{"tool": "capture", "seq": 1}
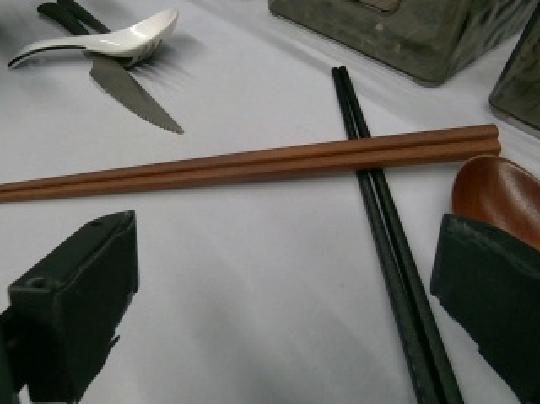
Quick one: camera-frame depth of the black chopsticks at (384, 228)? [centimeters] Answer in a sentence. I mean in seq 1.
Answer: The depth is 15.5 centimeters.
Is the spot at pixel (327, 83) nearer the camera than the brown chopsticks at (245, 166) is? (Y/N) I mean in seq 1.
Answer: N.
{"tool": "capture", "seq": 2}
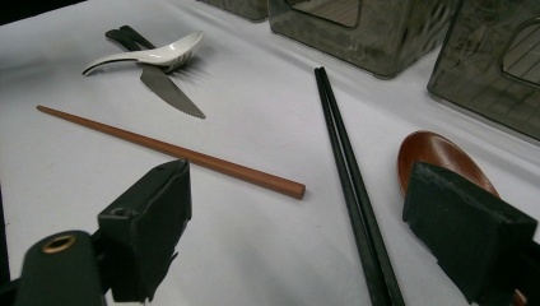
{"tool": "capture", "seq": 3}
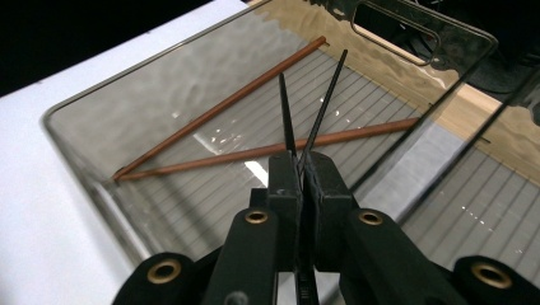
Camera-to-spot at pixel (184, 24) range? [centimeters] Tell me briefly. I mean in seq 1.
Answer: Somewhere near 28.2 centimeters.
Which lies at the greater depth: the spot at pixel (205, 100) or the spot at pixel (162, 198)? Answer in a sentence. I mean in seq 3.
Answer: I think the spot at pixel (205, 100).
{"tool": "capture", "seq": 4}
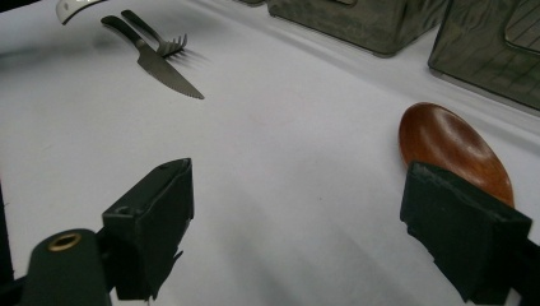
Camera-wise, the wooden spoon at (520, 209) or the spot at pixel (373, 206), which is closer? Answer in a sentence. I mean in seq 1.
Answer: It looks like the wooden spoon at (520, 209) is nearer.
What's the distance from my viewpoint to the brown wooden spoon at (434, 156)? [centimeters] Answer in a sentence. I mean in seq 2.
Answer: It's about 13.9 centimeters away.
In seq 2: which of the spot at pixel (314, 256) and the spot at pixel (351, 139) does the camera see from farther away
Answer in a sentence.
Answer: That's the spot at pixel (351, 139).
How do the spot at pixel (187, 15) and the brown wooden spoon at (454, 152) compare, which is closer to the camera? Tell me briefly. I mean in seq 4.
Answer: The brown wooden spoon at (454, 152), I think.
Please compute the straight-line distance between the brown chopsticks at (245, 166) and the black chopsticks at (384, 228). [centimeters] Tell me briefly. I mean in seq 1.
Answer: ~6.9 centimeters
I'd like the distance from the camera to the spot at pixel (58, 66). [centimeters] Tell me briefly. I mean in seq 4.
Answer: Roughly 27.5 centimeters from the viewpoint.
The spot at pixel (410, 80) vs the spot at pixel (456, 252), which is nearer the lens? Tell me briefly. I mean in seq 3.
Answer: Should be the spot at pixel (456, 252).
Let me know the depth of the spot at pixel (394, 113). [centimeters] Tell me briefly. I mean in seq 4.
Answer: Approximately 17.2 centimeters.
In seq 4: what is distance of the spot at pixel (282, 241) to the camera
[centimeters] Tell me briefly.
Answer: 12.7 centimeters.
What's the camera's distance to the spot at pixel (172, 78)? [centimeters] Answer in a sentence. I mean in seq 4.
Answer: I'd estimate 23.1 centimeters.
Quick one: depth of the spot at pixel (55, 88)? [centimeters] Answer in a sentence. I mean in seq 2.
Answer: It's roughly 27.1 centimeters from the lens.
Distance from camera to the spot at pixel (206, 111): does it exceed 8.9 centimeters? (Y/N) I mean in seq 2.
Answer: Y.
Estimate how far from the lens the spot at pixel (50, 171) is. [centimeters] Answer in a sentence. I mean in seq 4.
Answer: It's roughly 17.8 centimeters from the lens.
